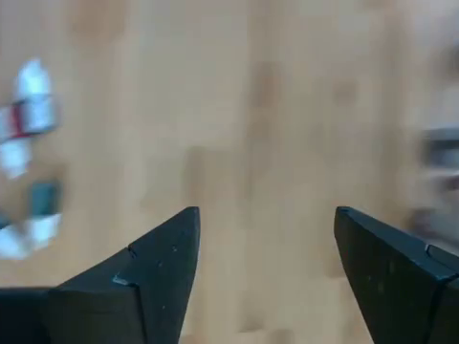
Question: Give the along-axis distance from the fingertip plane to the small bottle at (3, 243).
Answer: The small bottle at (3, 243): 0.091 meters.

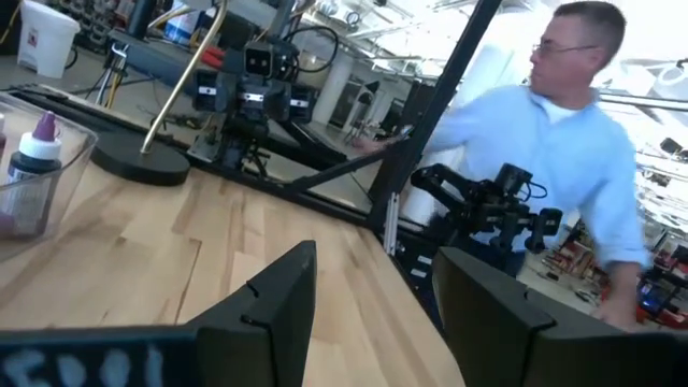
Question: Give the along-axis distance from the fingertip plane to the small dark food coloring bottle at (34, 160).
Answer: The small dark food coloring bottle at (34, 160): 0.198 meters.

